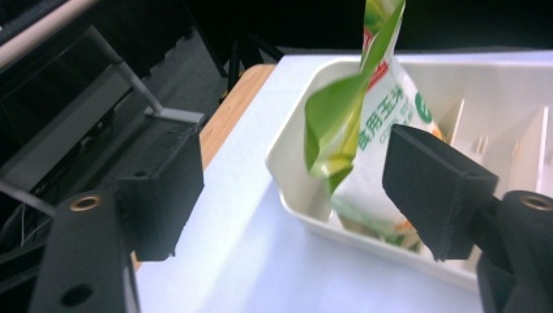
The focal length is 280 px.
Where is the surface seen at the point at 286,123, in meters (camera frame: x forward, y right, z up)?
(0.232, 0.008, 0.027)

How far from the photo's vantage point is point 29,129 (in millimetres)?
1562

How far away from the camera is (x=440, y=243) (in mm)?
84

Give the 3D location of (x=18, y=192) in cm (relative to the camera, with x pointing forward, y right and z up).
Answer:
(123.2, -113.1, -15.6)

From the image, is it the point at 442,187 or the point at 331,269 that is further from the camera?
the point at 331,269

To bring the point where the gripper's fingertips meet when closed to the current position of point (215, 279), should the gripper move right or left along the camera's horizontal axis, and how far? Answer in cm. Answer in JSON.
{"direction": "left", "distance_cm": 6.2}

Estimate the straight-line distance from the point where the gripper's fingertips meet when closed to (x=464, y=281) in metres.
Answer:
0.157

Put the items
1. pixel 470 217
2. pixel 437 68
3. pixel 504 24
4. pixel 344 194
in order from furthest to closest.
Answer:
1. pixel 504 24
2. pixel 437 68
3. pixel 344 194
4. pixel 470 217

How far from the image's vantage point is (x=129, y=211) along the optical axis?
7.5 cm

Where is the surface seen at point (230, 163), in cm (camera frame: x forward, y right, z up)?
(36.0, -5.9, -0.9)

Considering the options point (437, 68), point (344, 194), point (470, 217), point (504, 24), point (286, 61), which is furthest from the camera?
point (504, 24)

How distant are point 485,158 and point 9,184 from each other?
5.427ft

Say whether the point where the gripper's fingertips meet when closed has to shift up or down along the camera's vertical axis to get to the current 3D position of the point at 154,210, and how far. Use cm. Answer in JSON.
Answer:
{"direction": "down", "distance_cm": 1.9}

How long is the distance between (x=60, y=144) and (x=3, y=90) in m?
0.499

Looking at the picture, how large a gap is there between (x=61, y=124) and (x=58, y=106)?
0.432 m

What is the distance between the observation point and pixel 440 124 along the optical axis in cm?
25.2

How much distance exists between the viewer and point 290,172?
0.243 metres

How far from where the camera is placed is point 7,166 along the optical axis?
121.5cm

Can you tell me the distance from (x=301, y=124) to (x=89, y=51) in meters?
2.006

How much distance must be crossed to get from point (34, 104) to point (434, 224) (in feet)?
6.744

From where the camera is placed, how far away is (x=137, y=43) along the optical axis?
6.814ft

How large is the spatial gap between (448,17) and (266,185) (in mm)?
898

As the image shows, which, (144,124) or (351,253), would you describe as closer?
(351,253)

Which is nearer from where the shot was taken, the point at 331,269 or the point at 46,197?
the point at 331,269

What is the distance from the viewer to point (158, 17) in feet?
7.143

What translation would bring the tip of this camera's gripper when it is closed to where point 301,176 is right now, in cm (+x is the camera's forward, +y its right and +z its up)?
(14.8, 1.8, -2.3)

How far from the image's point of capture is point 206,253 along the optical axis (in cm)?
28.9
